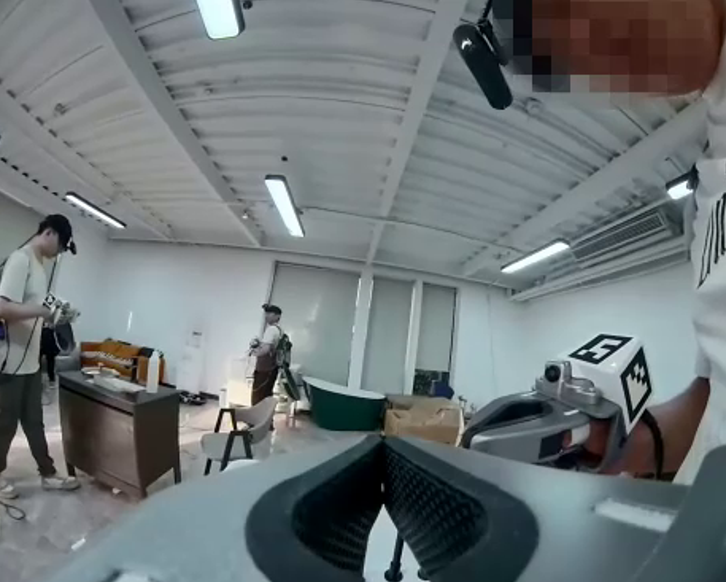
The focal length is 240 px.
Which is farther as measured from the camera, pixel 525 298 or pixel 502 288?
pixel 502 288

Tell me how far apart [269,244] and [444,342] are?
143.25 inches

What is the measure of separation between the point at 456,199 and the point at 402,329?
2538mm

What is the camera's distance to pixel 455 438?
7.715 feet

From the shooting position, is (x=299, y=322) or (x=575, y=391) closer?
(x=575, y=391)

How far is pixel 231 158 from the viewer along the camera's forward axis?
2216 mm

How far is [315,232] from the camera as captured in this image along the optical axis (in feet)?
12.599

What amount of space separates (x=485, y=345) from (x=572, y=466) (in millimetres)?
4729

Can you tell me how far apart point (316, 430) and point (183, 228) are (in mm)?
4249

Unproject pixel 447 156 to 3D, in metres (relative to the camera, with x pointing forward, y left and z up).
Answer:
(1.939, -0.718, 1.197)

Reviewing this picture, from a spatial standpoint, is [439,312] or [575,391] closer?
[575,391]

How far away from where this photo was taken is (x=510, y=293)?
4.522 m

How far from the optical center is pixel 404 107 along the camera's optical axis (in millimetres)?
1550

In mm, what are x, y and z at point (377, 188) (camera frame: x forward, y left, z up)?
(2565, -148, 1125)

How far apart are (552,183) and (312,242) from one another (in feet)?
11.490

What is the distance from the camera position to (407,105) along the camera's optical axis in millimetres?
1502

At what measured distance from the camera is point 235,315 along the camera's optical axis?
3.923 metres

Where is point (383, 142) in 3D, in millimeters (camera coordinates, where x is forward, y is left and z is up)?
(1926, -163, 1279)

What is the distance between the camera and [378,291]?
4.454 metres

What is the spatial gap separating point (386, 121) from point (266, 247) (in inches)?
119.43

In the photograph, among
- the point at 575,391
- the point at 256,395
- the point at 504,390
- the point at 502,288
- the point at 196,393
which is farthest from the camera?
the point at 502,288

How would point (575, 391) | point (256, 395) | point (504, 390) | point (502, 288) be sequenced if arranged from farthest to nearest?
point (502, 288)
point (504, 390)
point (256, 395)
point (575, 391)

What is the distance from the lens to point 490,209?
2.531 metres
